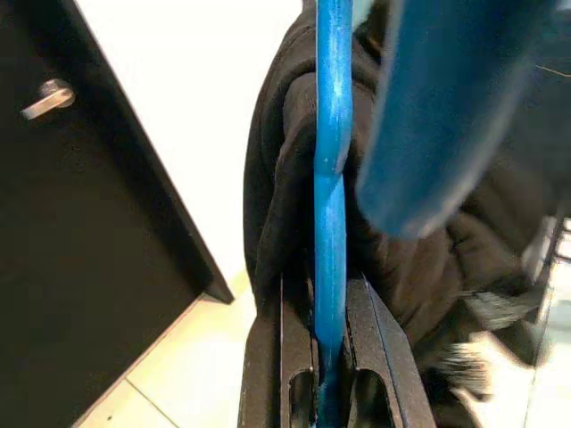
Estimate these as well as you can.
Depth estimate for the spot at 542,393, please.
[a] 82 centimeters
[b] 119 centimeters
=> [a]
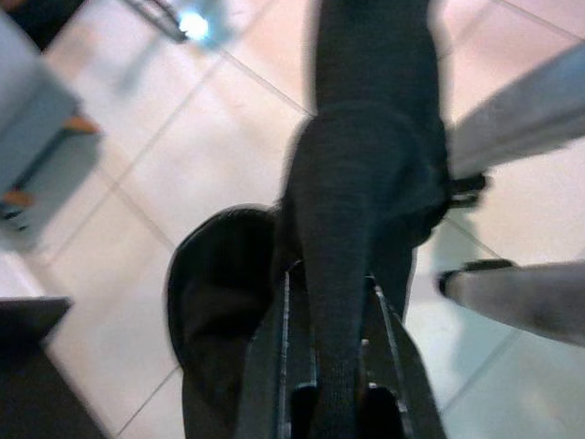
Depth estimate for the spot at 330,422, please.
[a] 10 centimeters
[b] 6 centimeters
[c] 4 centimeters
=> [b]
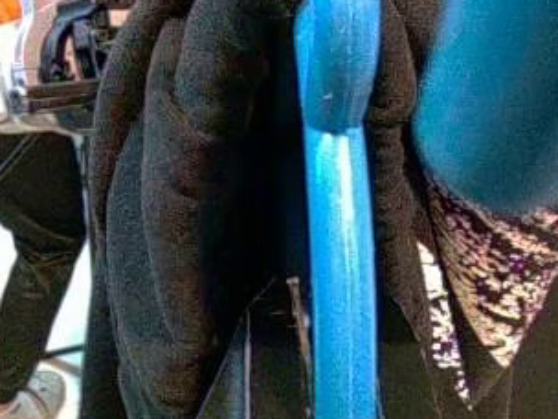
Depth estimate for the spot at 342,179, please.
[a] 7 centimeters
[b] 15 centimeters
[c] 32 centimeters
=> [a]
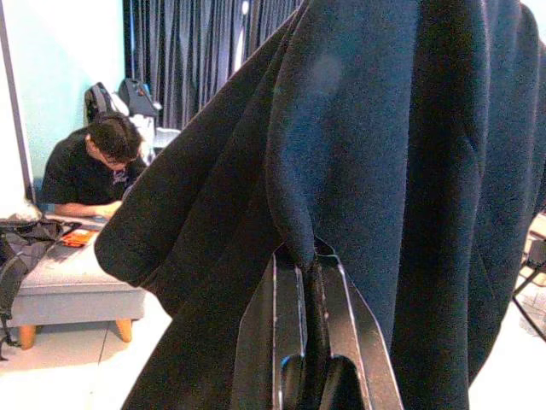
Depth estimate for the spot at 505,247, please.
[a] 23 centimeters
[b] 14 centimeters
=> [b]
